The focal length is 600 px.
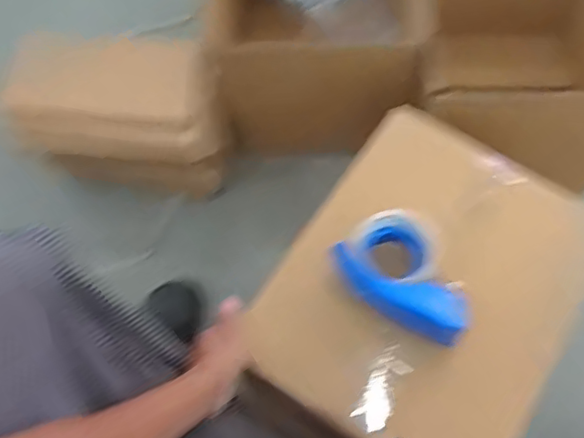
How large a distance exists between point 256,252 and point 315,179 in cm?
16.3

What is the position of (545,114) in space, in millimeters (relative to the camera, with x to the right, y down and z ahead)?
(346, -143, 797)

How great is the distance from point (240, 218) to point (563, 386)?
61.0 cm

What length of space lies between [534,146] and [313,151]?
384mm

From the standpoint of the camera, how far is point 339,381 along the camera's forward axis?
65.9 centimetres

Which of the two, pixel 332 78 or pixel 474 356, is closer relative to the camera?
pixel 474 356

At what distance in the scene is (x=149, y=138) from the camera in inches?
36.24

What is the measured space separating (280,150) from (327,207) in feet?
1.007

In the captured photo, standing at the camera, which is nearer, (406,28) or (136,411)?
(136,411)

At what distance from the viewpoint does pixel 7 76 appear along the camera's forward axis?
34.06 inches

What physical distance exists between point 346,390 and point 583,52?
2.803 ft

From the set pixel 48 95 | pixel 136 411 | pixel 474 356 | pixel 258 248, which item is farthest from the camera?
pixel 258 248

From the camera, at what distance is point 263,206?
1043 millimetres

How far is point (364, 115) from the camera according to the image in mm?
997

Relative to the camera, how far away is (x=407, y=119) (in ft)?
2.537

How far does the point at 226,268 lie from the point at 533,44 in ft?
2.406

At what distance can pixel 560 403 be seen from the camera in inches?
37.53

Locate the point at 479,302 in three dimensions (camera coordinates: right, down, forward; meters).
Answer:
(0.217, 0.097, 0.680)

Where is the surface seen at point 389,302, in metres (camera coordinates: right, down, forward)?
(0.103, 0.088, 0.623)

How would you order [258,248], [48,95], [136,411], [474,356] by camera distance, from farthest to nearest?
1. [258,248]
2. [48,95]
3. [474,356]
4. [136,411]

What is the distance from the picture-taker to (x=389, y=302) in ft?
2.043

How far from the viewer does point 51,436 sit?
1.510 ft

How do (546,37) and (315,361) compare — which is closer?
(315,361)
